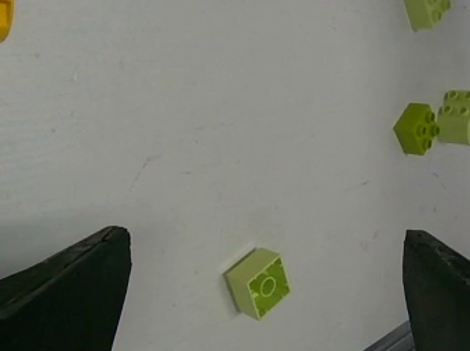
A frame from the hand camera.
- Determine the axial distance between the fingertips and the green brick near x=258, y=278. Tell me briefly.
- Still 8.7 cm.
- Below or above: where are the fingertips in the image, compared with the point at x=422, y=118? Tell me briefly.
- In the image, the fingertips are below the point at x=422, y=118.
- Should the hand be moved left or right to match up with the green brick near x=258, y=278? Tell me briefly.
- Hmm, left.
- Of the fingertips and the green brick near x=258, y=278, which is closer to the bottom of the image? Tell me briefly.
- The green brick near x=258, y=278 is closer to the bottom edge than the fingertips.
